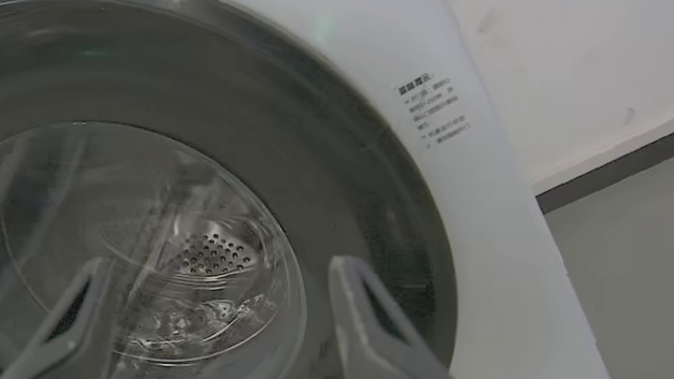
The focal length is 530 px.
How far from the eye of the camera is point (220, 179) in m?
0.376

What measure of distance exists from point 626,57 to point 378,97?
2.564 ft

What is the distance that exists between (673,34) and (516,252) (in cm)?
75.1

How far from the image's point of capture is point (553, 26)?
37.82 inches

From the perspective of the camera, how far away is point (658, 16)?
97.0cm

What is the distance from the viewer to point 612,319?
0.831 m

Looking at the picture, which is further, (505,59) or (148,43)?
(505,59)

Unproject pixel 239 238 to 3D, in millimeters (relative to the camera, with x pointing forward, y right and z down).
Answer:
(425, -79, 39)

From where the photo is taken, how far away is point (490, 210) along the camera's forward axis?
1.298 feet

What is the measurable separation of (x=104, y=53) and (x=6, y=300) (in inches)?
10.80

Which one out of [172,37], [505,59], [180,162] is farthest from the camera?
[505,59]

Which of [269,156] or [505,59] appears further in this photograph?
[505,59]

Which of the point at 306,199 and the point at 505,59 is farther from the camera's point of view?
the point at 505,59

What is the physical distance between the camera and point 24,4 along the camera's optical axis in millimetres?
279

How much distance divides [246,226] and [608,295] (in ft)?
2.188

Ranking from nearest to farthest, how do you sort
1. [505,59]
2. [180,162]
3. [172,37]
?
[172,37] < [180,162] < [505,59]

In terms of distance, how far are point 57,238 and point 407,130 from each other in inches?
11.64

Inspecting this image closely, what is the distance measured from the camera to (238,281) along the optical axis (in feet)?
1.477

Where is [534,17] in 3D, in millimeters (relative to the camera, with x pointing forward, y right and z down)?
(953, 301, -269)

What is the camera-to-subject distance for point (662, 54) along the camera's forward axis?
997mm

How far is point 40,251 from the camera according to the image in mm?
419

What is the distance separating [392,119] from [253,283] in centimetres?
18.0

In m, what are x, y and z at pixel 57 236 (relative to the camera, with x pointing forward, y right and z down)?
(0.417, -0.237, 0.038)
